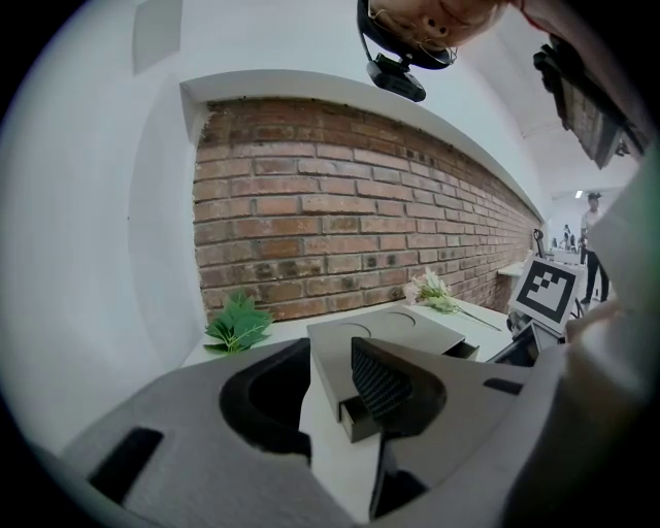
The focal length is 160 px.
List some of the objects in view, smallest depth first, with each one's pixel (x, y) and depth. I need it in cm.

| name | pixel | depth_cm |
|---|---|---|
| green leafy plant | [239, 325] | 27.5 |
| white flower bouquet | [428, 289] | 43.2 |

